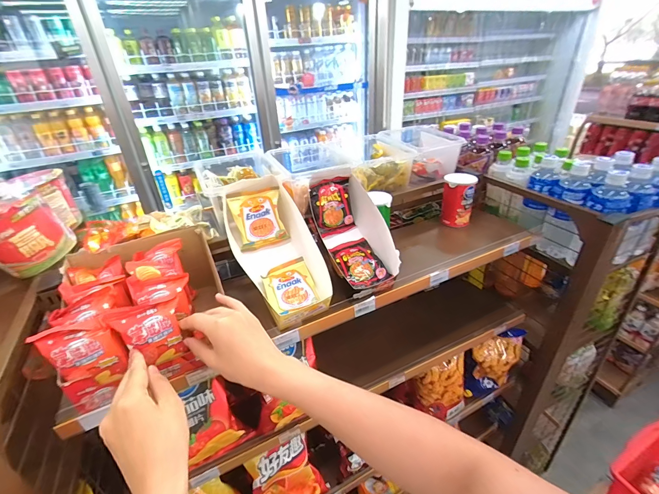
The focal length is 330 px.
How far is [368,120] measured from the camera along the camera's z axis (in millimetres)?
2265

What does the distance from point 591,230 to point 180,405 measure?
782 mm

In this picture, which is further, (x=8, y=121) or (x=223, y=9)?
(x=223, y=9)

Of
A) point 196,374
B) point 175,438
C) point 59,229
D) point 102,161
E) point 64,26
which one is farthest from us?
point 102,161

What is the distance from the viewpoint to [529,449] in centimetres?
138.4

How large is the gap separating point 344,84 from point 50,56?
4.909ft

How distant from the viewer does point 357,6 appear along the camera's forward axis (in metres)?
1.943

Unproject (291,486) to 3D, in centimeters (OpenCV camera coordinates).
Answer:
(-7.7, 48.6, 66.5)

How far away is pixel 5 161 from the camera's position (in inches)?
63.44

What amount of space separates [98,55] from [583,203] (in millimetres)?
1848

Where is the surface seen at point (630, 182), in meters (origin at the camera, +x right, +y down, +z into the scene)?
(0.630, -0.135, 0.686)

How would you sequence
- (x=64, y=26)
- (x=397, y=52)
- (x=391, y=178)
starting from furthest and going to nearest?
1. (x=397, y=52)
2. (x=64, y=26)
3. (x=391, y=178)

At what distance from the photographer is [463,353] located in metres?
0.803

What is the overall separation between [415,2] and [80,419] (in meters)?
2.583

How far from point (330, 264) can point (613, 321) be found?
98.0 cm

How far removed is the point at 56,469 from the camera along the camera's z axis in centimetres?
42.9

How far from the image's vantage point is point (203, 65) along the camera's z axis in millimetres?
1802

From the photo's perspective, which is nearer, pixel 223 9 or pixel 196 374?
pixel 196 374

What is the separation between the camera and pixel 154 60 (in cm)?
172.7

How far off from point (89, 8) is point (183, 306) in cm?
159.7

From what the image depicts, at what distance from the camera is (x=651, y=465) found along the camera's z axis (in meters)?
0.944

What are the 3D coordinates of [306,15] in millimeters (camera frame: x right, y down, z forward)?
(-136, -1361, 1928)

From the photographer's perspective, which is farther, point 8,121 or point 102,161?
point 102,161
